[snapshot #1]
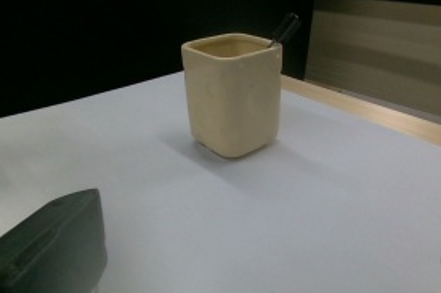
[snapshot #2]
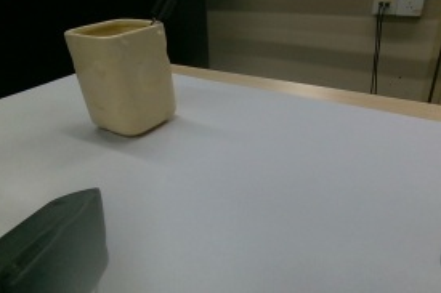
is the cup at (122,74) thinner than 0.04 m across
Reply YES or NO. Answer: NO
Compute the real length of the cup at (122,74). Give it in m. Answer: 0.137
